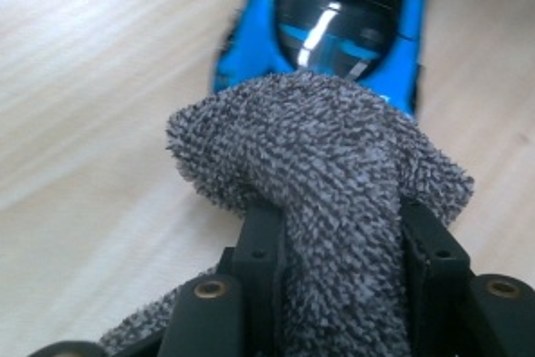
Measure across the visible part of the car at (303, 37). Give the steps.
Actual size ≈ 6.4 cm
Endpoints: (231, 29), (417, 50)
Size in pixels = √((417 − 231)² + (50 − 29)²) = 187 px
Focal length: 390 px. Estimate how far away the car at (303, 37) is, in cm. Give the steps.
Distance = focal length × actual size ÷ size in pixels = 390 × 6.4 ÷ 187 = 13.3 cm
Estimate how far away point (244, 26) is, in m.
0.128
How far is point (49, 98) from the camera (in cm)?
13.5
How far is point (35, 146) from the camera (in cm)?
12.8
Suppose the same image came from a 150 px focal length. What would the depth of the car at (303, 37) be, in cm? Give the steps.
Distance = focal length × actual size ÷ size in pixels = 150 × 6.4 ÷ 187 = 5.1 cm
